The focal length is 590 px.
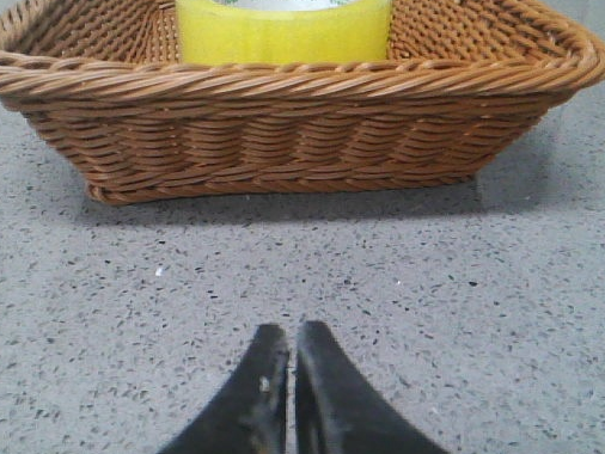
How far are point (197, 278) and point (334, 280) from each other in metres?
0.049

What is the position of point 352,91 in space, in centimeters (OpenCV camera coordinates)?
(1.7, -4.6, 19.8)

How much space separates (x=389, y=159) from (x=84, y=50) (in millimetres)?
169

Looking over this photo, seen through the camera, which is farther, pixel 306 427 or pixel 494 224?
pixel 494 224

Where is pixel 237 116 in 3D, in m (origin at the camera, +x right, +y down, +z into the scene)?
(-0.023, -0.040, 0.211)

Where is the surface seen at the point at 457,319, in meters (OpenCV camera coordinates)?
(0.051, 0.031, 0.197)

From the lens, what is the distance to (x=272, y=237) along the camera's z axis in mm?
234

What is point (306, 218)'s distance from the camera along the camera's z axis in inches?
9.69

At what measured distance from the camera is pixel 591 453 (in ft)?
0.515

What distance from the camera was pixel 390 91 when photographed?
0.199m

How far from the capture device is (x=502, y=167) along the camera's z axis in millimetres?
286

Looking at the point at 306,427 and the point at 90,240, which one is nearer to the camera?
the point at 306,427

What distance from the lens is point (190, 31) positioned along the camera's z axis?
0.916 ft

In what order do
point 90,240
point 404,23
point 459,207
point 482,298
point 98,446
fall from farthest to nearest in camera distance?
point 404,23 → point 459,207 → point 90,240 → point 482,298 → point 98,446

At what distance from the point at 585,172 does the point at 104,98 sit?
22.0 centimetres

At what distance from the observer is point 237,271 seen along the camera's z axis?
8.47 inches

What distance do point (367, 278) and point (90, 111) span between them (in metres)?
0.113

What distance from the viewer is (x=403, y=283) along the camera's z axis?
0.697 ft

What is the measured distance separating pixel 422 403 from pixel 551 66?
127mm

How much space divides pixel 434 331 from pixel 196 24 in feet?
0.580

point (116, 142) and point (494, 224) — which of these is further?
point (494, 224)

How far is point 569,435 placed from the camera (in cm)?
16.1

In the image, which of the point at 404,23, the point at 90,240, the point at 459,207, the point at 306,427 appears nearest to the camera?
the point at 306,427
